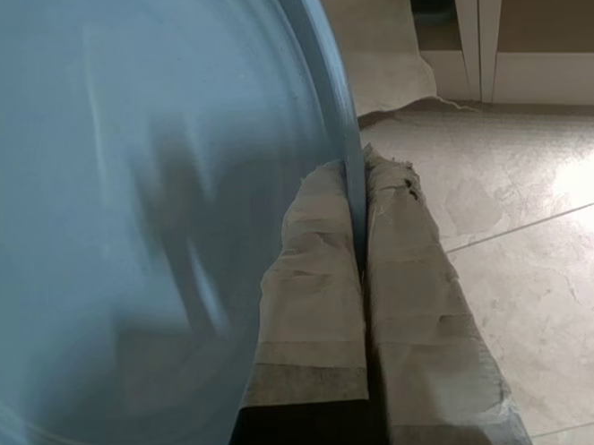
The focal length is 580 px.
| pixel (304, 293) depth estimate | 9.5 centimetres |
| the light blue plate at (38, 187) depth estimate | 17.4 centimetres |
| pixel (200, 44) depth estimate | 14.5 centimetres |
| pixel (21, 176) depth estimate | 17.5 centimetres |
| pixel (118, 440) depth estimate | 17.9 centimetres |
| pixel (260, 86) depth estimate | 14.1 centimetres |
